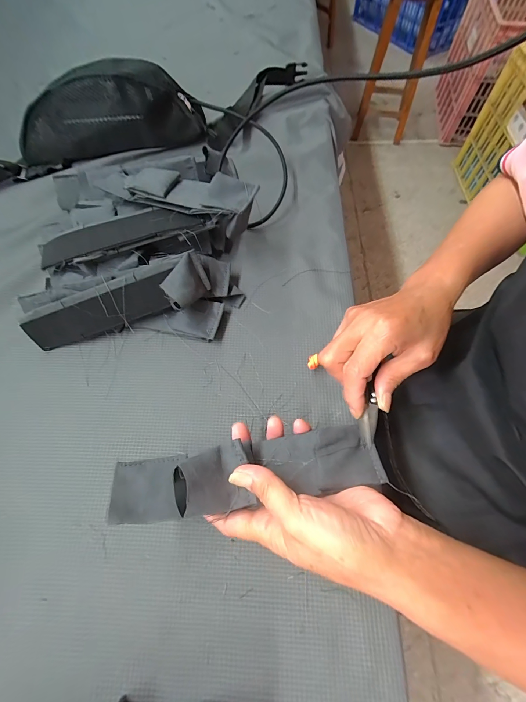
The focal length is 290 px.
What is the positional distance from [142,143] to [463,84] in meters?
2.024

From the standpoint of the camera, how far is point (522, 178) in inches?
10.36

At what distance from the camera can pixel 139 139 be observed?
1.554 ft

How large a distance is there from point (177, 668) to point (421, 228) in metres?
1.778

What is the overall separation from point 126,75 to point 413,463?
654 millimetres

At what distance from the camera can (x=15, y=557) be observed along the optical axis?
0.255 m

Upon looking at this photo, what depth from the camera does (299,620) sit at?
0.748ft

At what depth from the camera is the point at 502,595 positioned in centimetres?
15.7

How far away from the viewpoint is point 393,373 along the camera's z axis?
228mm

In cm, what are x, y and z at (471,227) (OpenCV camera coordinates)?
(19.5, -11.6, 27.6)

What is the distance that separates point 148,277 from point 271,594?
30.9 cm

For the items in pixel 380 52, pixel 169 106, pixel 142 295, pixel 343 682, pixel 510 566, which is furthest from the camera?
pixel 380 52

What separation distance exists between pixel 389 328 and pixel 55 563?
1.092 ft

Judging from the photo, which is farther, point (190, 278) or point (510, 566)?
point (190, 278)

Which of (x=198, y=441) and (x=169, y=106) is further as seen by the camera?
(x=169, y=106)

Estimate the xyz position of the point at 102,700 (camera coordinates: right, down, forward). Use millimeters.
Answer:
(-116, 252, 212)

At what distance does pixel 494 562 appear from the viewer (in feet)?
0.569

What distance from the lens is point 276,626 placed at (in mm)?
226

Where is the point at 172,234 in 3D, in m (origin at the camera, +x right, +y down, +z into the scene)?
(-0.101, -0.130, 0.328)

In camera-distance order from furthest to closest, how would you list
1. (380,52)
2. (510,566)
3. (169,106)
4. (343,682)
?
(380,52), (169,106), (343,682), (510,566)

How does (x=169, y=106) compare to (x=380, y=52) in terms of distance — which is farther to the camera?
(x=380, y=52)

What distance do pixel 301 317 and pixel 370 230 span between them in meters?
1.354

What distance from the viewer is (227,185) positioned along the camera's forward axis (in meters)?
0.313
